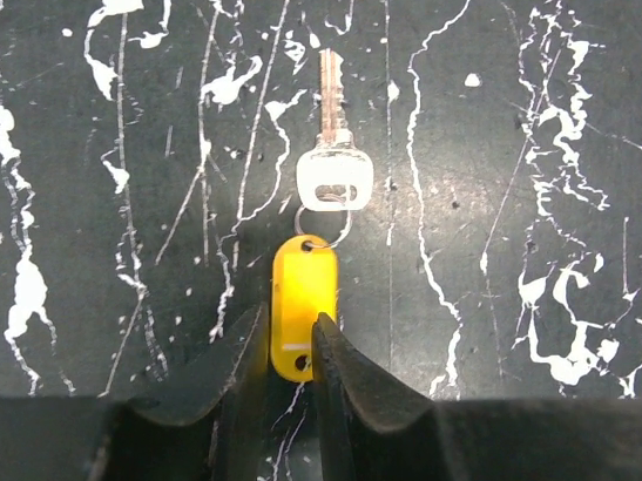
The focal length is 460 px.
Query: Horizontally speaking, is the silver key at x=335, y=164 right of the tool tip?
Result: yes
Query: If the gripper moves 0.1 m in the direction it points, is it still short of the silver key at x=335, y=164, or not?
Result: no
